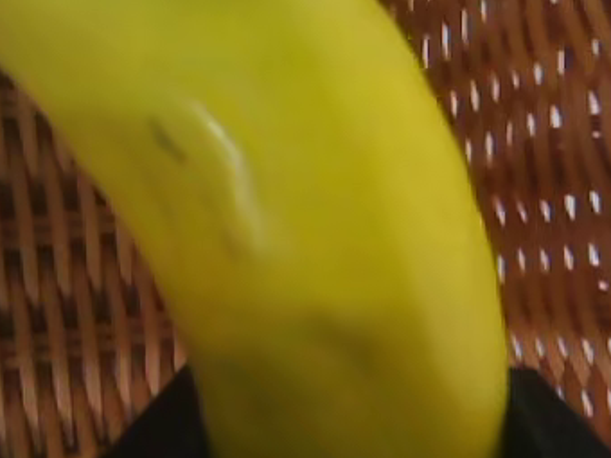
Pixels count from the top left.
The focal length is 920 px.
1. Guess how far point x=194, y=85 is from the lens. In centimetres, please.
8.6
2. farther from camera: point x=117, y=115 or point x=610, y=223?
point x=610, y=223
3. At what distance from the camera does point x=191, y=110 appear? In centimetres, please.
8.7
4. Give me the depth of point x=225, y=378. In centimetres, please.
9.4
